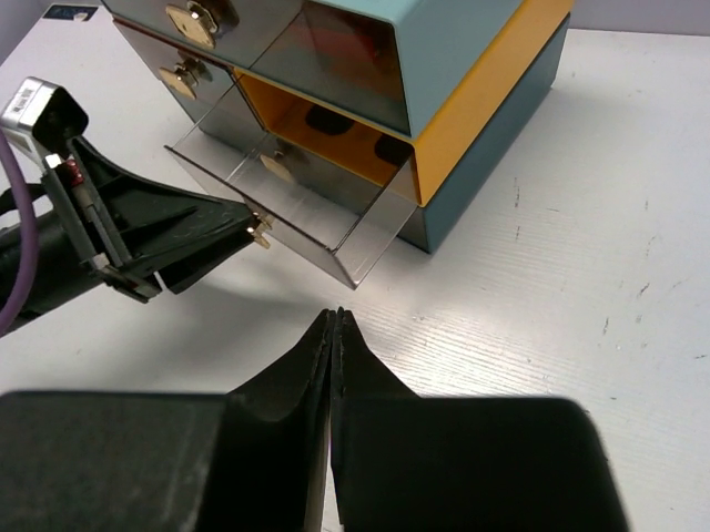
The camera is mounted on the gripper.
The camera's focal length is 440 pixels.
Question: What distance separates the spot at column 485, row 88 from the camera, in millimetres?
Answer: 294 mm.

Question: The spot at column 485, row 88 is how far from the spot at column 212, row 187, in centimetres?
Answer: 20.8 cm.

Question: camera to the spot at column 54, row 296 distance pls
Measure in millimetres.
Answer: 276 mm.

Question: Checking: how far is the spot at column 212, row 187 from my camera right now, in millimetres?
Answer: 326 mm.

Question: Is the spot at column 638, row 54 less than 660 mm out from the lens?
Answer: Yes.

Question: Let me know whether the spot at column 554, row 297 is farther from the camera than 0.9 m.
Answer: No.

